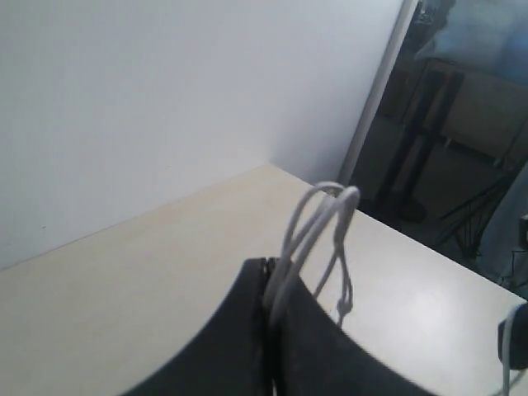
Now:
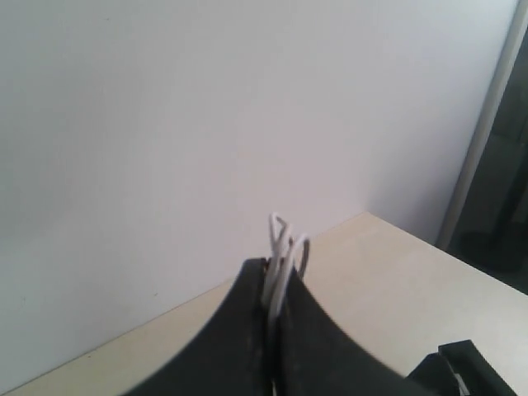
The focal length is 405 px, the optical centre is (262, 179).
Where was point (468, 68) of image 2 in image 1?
[366, 33]
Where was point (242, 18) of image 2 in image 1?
out of view
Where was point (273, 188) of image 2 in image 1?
[179, 124]
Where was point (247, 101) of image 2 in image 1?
[153, 20]
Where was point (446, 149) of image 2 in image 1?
[343, 112]
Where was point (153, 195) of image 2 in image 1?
[41, 110]
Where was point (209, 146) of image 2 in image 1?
[109, 63]
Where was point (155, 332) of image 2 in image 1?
[43, 269]
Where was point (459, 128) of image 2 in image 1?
[354, 92]
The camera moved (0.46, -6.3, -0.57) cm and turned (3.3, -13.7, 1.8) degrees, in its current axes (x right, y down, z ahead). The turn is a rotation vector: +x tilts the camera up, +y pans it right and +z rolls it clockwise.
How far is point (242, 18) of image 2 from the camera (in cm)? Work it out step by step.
Same point in image 1: out of view, so can't triangulate
Depth: about 49.8 cm
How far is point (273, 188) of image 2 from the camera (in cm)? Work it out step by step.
Same point in image 1: (179, 124)
Lens distortion: small
Without the rotation = (179, 124) rotated by (-3.3, 13.7, -1.8) degrees = (276, 150)
Shift in y = 150 - 188 = -38 px
Pixels from centre = 150 - 179 = -29 px
Depth = (focal length * move down - pixels from centre * move ahead) / shift = (405 * (-6.3) - (-29) * (-0.57)) / (-38) = (-2551.5 - 16.53) / (-38) = -2568.03 / (-38) = 67.6 cm
